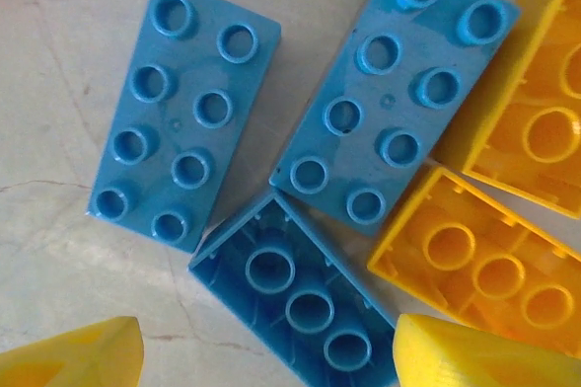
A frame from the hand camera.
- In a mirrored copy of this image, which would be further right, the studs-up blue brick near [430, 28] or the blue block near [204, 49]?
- the blue block
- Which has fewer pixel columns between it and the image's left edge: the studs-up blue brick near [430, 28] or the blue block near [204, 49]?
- the blue block
